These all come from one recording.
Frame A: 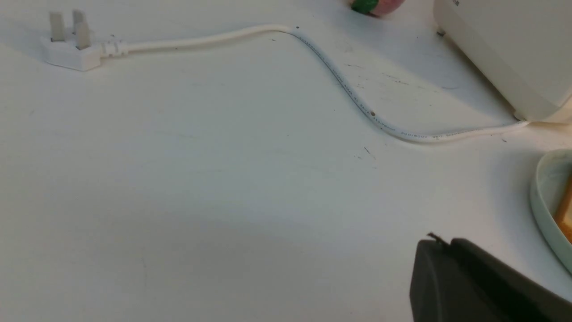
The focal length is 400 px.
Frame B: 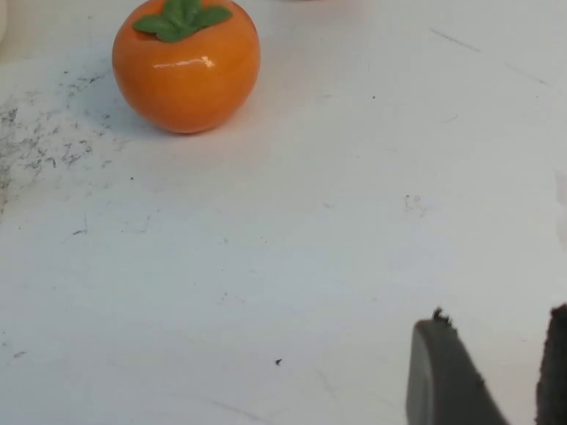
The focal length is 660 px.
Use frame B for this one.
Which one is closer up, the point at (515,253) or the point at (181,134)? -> the point at (515,253)
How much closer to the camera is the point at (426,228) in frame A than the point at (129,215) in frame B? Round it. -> 4 centimetres
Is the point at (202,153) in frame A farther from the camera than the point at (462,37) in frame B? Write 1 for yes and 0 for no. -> 0
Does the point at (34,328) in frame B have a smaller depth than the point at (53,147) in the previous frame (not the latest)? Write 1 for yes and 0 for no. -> 0
